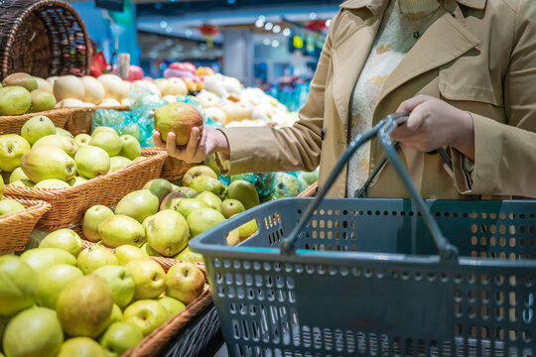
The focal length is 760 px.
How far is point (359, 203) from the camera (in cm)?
121.7
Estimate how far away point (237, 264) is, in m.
0.976
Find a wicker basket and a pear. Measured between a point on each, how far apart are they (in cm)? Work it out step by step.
Wicker basket: pixel (90, 192), depth ~ 144.6 cm
Pear: pixel (48, 164), depth ~ 144.8 cm
Difference in the image plane ~ 9.8 cm
Depth difference = 144.8 - 144.6 = 0.2 cm
Straight-line distance = sqrt(difference in the image plane**2 + depth difference**2) = sqrt(9.8**2 + 0.2**2) = 9.8 cm
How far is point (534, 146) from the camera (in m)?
1.161
